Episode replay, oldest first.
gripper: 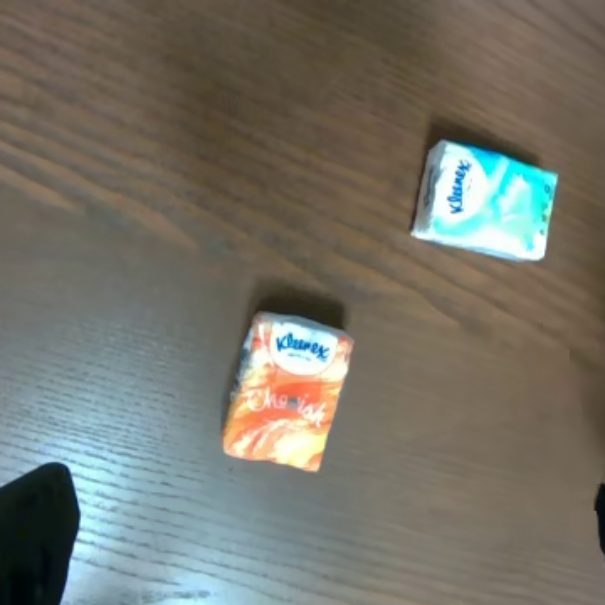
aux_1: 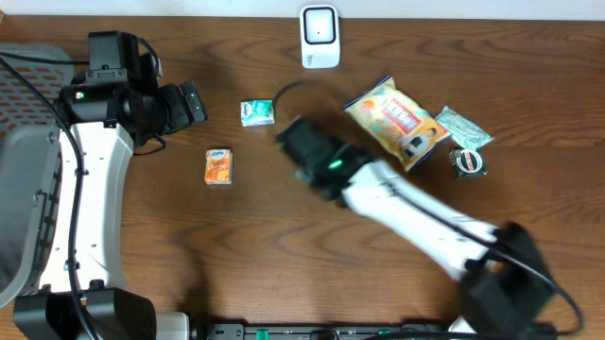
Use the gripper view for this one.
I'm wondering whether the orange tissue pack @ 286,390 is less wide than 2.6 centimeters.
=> no
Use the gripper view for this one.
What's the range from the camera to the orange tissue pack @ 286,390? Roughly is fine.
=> 28 centimeters
